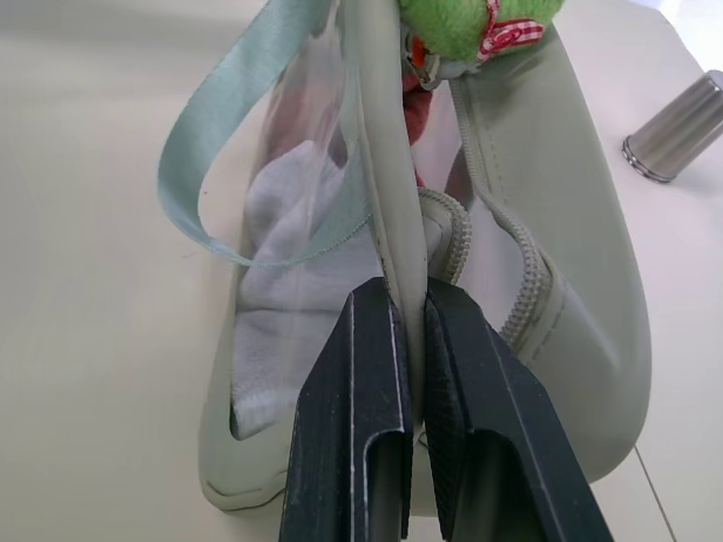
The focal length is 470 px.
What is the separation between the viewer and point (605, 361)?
8.9cm

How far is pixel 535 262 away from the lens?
0.090 m

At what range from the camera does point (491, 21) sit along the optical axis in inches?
4.85

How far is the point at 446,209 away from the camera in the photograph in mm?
98

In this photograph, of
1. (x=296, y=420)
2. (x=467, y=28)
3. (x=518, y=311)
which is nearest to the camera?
(x=296, y=420)

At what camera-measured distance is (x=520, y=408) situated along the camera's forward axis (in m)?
0.061

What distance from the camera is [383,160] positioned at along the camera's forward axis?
0.086 meters

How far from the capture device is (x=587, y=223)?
11.3cm

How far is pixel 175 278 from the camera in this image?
0.737ft

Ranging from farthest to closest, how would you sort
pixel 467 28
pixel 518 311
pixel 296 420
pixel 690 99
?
pixel 690 99
pixel 467 28
pixel 518 311
pixel 296 420

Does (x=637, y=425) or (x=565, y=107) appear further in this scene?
(x=565, y=107)

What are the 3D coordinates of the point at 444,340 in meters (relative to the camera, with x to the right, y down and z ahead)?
(0.012, 0.010, 0.070)

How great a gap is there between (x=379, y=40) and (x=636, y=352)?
84mm

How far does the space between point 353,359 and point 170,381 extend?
0.160 meters

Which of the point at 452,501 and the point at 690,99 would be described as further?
the point at 690,99

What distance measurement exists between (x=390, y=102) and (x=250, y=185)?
0.178m

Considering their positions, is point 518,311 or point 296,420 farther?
point 518,311

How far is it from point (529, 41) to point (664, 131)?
36.5 centimetres

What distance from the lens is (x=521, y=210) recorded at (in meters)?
0.117

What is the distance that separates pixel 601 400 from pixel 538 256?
0.098 ft

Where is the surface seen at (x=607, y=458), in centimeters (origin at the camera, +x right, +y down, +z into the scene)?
(4.8, 3.6, 9.0)

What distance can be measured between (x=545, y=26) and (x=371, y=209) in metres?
0.091

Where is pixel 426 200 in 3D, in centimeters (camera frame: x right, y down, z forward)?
(1.4, -1.5, 9.7)
